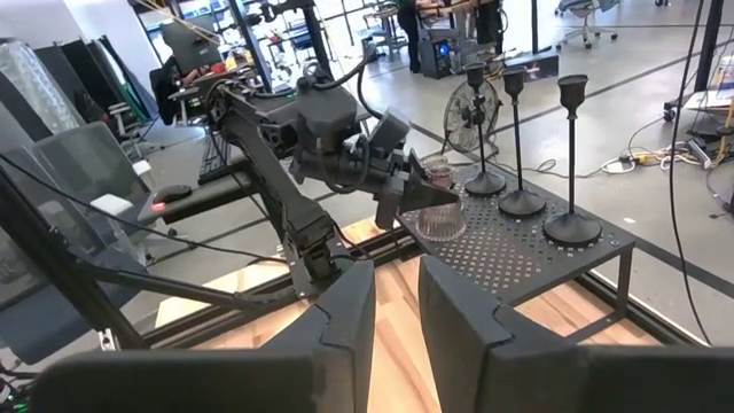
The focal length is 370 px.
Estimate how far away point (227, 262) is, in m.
2.479
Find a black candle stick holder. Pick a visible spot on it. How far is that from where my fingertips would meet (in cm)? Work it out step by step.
Where the fingertips would meet: at (399, 271), depth ≈ 10.9 cm
Black candle stick holder: at (571, 230), depth ≈ 48.0 cm
Forward = object depth − fingertip depth = 48.0 − 10.9 = 37.1 cm
Right of the fingertips ≈ 25.9 cm
Down from the fingertips ≈ 1.0 cm
Distance = √(forward² + right² + down²) = √(37.1² + 25.9² + 1.0²) = 45.3 cm
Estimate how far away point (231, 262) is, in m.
2.471
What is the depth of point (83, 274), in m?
0.564
